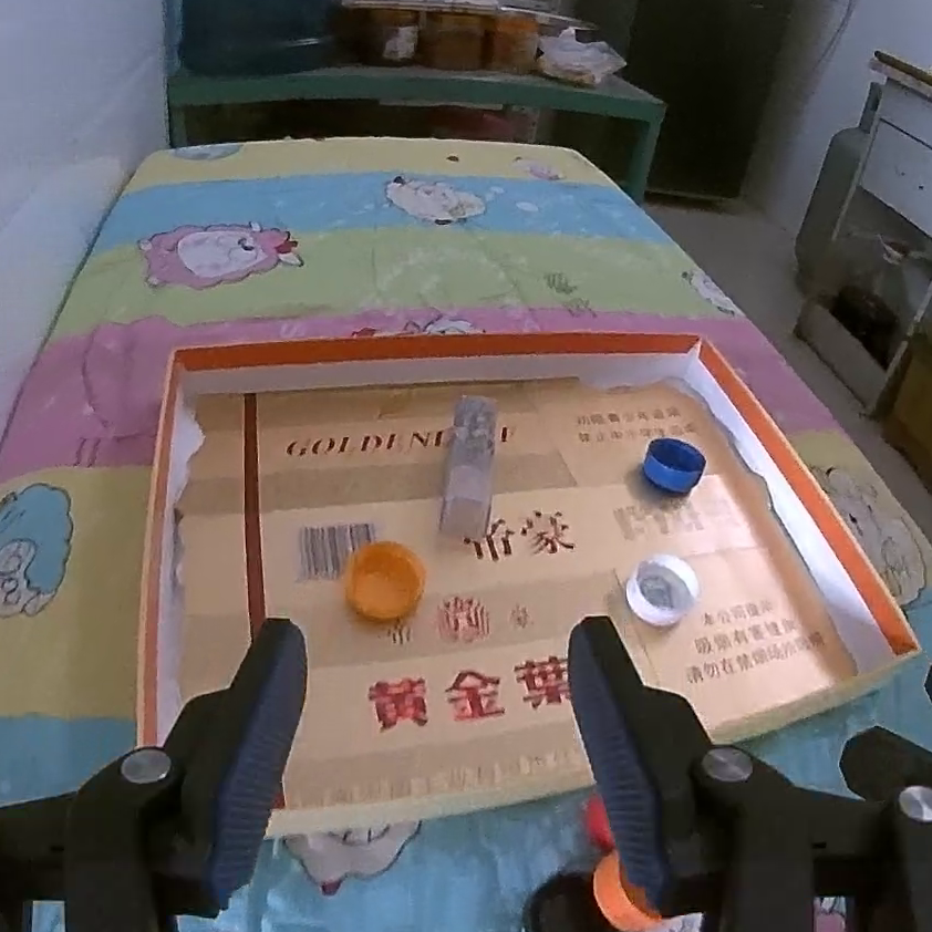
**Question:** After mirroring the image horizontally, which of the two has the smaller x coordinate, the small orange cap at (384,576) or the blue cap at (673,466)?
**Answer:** The blue cap

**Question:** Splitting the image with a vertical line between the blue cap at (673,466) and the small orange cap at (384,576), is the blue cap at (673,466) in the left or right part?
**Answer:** Right

